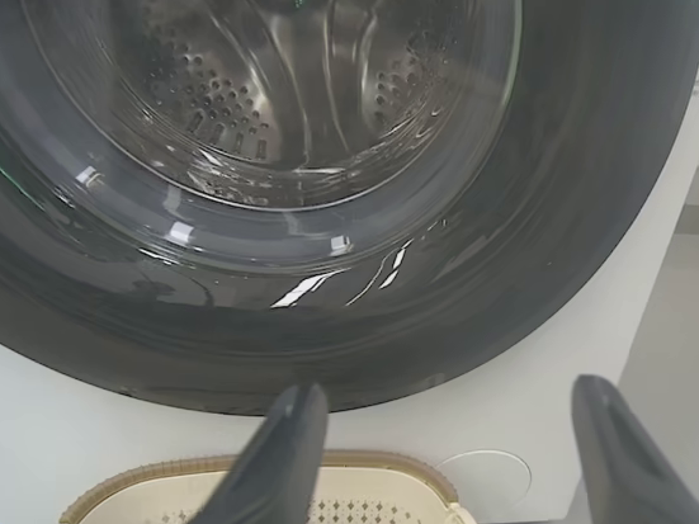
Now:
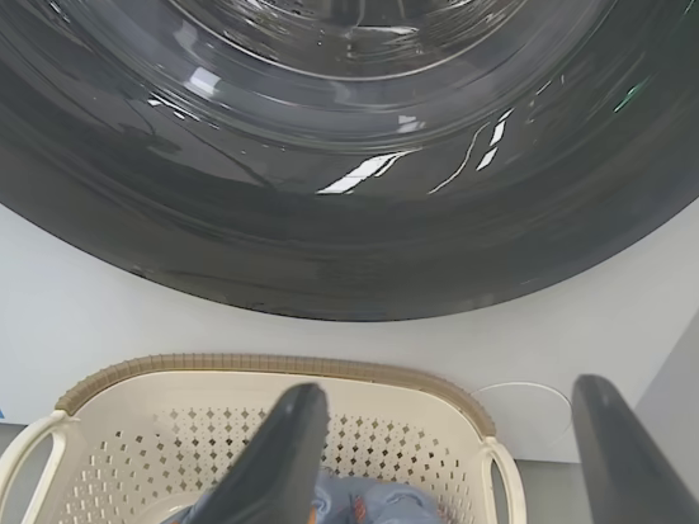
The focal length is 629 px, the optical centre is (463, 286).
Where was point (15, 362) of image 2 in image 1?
[17, 486]
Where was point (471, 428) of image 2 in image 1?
[436, 497]
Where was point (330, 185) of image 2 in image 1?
[279, 300]
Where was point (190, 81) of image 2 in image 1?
[169, 234]
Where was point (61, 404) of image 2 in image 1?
[64, 518]
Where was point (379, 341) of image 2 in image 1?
[347, 429]
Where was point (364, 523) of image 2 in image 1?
out of view
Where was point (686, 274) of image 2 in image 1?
[605, 338]
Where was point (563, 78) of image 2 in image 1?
[468, 193]
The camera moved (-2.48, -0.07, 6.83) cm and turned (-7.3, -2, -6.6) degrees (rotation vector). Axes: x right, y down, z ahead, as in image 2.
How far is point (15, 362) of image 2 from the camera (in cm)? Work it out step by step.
In image 1: (17, 486)
Lens distortion: too large to triangulate
Estimated depth ≈ 44.5 cm
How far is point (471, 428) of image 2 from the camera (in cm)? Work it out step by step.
In image 1: (436, 497)
Lens distortion: small
Corrected for the turn = (436, 497) rotated by (7.3, 2, 6.6) degrees = (440, 408)
Parallax in x = 440 - 471 = -31 px
Pixels from centre = 440 - 463 = -23 px
Depth = (focal length × move right - pixels from centre × move ahead) / parallax = (629 × (-2.48) - (-23) × 6.83) / (-31) = (-1559.92 - (-157.09)) / (-31) = -1402.83 / (-31) = 45.3 cm
